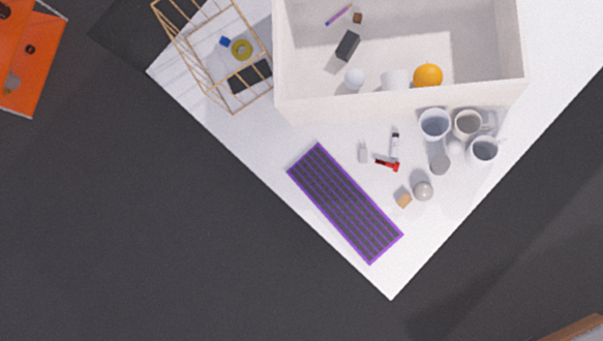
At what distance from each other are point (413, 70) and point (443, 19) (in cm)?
17.2

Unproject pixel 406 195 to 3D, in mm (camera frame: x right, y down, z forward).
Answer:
(285, 69, 1273)

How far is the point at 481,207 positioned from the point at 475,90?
1.01 m

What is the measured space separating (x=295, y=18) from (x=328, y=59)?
17.3 cm

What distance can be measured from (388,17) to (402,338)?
1.31m

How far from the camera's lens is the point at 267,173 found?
1.39m

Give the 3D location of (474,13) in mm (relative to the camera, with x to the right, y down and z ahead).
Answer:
(489, -443, 1336)

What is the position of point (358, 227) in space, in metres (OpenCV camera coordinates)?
(0.157, 0.158, 1.297)

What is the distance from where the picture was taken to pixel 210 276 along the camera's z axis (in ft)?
7.16

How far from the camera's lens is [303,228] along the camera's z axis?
212.9 cm

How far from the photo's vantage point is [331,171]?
1.34m

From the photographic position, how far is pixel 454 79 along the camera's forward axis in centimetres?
132.0

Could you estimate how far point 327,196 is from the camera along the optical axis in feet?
4.36

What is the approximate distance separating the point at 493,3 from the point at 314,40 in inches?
20.30

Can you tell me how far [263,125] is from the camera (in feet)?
4.65

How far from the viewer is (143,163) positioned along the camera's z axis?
2341 millimetres

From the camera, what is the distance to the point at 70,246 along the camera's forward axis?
2.35 metres
